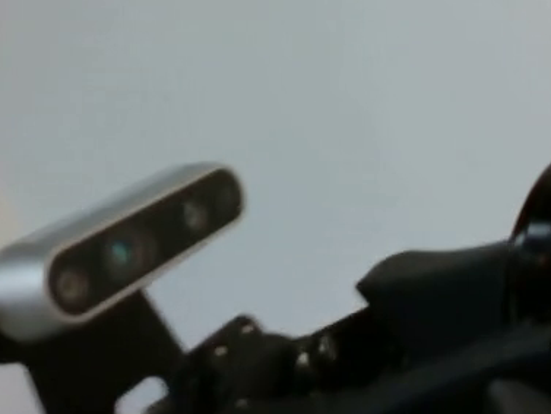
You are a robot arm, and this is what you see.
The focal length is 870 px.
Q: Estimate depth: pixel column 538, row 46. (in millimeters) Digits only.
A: 672
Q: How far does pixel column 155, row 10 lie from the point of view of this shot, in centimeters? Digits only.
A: 86.1
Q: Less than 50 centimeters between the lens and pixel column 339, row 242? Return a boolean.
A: false
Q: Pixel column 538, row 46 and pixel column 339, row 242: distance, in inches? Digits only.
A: 10.8
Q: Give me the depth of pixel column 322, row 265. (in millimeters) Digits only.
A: 876
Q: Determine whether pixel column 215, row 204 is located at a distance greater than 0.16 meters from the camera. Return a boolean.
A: true
